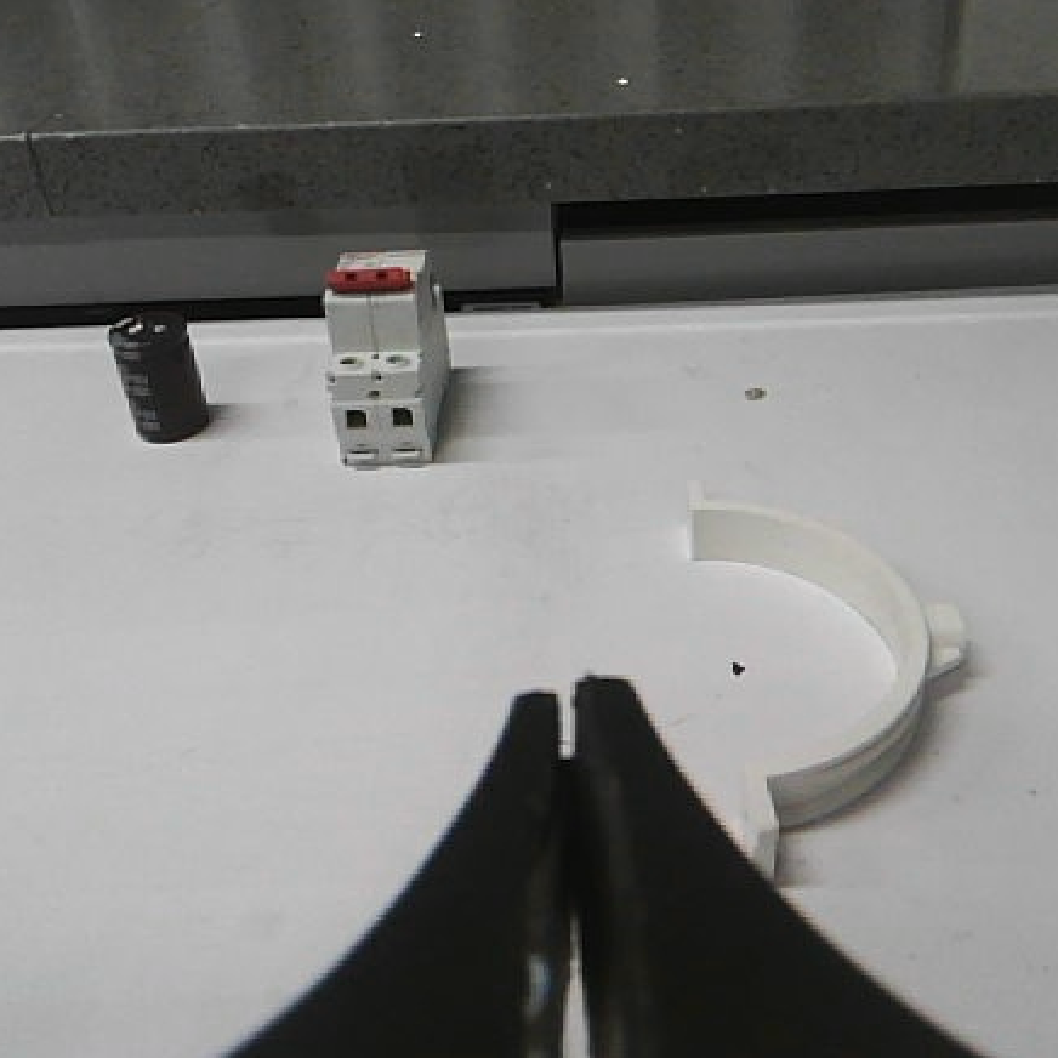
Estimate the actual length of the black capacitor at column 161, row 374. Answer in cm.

5.3 cm

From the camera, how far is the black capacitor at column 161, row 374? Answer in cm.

47.5 cm

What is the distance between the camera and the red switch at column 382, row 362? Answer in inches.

17.7 in

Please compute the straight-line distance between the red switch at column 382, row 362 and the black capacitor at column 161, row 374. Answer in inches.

3.7 in

